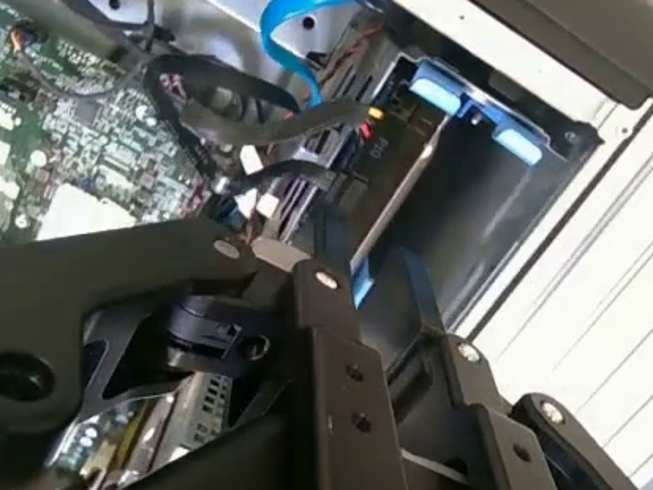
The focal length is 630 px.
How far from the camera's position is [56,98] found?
33.6 cm

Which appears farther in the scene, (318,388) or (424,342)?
(424,342)

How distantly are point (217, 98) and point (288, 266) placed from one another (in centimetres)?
23.7

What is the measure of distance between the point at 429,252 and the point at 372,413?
20.7 centimetres

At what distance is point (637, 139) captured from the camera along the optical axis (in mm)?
361

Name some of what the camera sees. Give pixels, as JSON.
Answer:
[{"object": "blue cable", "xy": [272, 22]}]

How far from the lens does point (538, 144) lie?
0.662 ft

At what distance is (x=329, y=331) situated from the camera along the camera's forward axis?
0.338ft

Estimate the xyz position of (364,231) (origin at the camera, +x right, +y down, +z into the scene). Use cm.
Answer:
(1.4, -0.5, 22.6)

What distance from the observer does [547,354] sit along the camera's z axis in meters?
0.419

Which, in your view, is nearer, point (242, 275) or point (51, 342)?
point (51, 342)

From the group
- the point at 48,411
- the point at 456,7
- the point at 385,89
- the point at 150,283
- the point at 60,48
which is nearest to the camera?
the point at 48,411

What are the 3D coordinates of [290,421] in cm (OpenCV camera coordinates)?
(-0.5, 2.5, 8.7)

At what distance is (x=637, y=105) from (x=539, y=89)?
3.0 cm

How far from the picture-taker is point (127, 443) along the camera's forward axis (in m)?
0.404

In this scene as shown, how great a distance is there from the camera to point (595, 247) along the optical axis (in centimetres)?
38.8

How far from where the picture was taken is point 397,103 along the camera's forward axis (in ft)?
0.677

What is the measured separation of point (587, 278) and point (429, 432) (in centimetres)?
32.4
